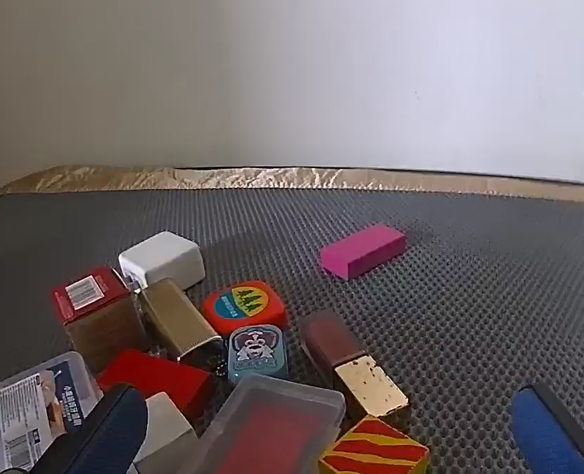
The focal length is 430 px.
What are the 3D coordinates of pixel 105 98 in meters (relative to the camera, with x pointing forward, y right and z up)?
(0.586, -0.282, 0.208)

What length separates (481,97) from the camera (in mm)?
440

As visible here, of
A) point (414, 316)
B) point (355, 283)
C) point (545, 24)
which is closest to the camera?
point (414, 316)

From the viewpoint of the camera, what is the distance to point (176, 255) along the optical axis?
30.0 centimetres

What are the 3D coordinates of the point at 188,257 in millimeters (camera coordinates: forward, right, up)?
(305, -74, -14)

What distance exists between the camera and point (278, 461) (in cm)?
15.9

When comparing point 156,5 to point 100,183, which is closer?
point 156,5

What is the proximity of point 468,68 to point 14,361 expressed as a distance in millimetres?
510

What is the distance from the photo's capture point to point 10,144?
69.1 cm

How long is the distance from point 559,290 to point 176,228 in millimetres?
339

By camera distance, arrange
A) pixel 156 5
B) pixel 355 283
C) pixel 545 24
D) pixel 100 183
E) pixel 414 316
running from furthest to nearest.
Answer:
1. pixel 100 183
2. pixel 156 5
3. pixel 545 24
4. pixel 355 283
5. pixel 414 316

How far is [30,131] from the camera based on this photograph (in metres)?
0.659

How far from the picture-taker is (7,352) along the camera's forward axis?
0.259 m

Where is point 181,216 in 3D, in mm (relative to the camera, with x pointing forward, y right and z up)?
(440, -114, 21)

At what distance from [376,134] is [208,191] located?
0.207 metres

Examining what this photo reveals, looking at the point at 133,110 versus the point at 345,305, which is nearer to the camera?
the point at 345,305

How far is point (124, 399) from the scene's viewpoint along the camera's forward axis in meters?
0.091

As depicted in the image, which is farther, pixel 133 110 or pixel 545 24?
pixel 133 110

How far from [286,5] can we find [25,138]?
0.528 m

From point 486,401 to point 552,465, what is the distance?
0.132 metres

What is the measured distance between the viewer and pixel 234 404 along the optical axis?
186 mm

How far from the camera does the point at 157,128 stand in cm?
58.1

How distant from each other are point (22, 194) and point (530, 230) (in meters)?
0.701
